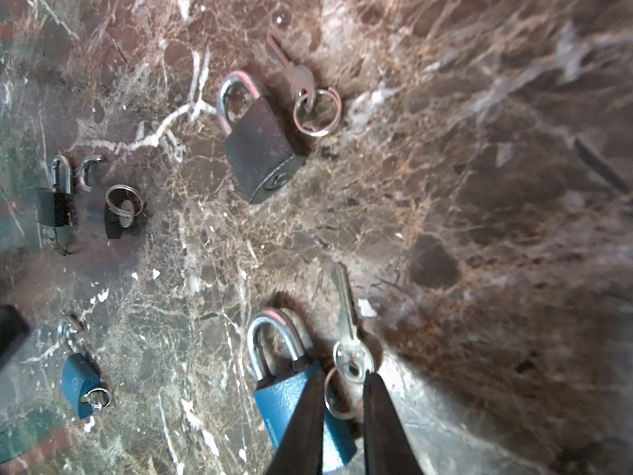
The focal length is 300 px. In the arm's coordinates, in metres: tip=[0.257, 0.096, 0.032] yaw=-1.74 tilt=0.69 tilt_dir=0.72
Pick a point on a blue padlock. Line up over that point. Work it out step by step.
Blue padlock: pixel (283, 399)
Spot straight below the gripper: (367, 361)
Gap right in the picture: about -0.031 m
Gap up in the picture: about -0.016 m
Picture right, in the arm's axes = (cos(yaw), sin(yaw)) = (cos(-1.74), sin(-1.74)) = (-0.168, -0.986)
Picture up, in the arm's axes = (-sin(yaw), cos(yaw)) = (0.986, -0.168)
Move = gap right * picture right + gap up * picture up = -0.031 * (-0.168, -0.986) + (-0.016) * (0.986, -0.168) = (-0.011, 0.033) m
New position = tip + move = (0.257, 0.096) + (-0.011, 0.033) = (0.246, 0.129) m
Distance to move = sqrt((-0.011)^2 + 0.033^2) = 0.035 m
Lined up before moving (within 0.02 m)? 0.035 >= 0.02, so no
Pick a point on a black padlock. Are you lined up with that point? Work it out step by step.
Black padlock: pixel (261, 148)
Spot straight below the gripper: (367, 361)
Gap right in the picture: about -0.039 m
Gap up in the picture: about 0.075 m
Picture right, in the arm's axes = (cos(yaw), sin(yaw)) = (cos(-1.74), sin(-1.74)) = (-0.168, -0.986)
Picture up, in the arm's axes = (-sin(yaw), cos(yaw)) = (0.986, -0.168)
Move = gap right * picture right + gap up * picture up = -0.039 * (-0.168, -0.986) + 0.075 * (0.986, -0.168) = (0.081, 0.026) m
New position = tip + move = (0.257, 0.096) + (0.081, 0.026) = (0.338, 0.122) m
Distance to move = sqrt(0.081^2 + 0.026^2) = 0.085 m
Lined up (within 0.02 m)? 0.085 >= 0.02, so no
